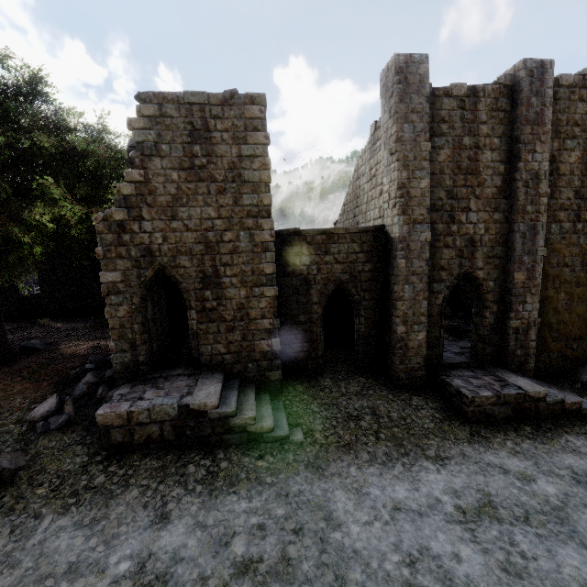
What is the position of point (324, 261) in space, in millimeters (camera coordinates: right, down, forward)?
(1291, -1330, 12336)

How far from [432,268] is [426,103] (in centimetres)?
615

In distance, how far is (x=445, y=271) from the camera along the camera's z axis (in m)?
12.2

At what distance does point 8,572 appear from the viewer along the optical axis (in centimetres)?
585

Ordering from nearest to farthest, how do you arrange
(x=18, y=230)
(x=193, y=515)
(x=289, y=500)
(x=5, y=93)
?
(x=193, y=515), (x=289, y=500), (x=18, y=230), (x=5, y=93)

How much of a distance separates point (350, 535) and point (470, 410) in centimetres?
626

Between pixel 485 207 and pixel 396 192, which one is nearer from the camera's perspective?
pixel 396 192

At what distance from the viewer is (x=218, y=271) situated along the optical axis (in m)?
10.7

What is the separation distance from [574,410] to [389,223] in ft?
32.2

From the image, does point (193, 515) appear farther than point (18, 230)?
No

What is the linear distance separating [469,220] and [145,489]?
563 inches

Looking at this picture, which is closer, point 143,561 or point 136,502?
point 143,561

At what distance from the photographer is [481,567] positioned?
6359mm

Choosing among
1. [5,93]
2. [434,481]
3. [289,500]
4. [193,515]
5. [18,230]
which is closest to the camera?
[193,515]

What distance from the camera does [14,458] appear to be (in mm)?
8203

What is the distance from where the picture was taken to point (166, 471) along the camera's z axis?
8.13 meters

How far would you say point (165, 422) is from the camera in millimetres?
8766

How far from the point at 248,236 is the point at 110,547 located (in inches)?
355

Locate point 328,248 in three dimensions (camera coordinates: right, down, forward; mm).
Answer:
(1479, -1901, 12289)

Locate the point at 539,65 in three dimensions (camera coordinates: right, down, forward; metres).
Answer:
(9.24, -8.55, 11.01)

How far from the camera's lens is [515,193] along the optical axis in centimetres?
1173

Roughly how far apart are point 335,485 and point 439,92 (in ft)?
46.1

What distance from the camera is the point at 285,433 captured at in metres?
9.29
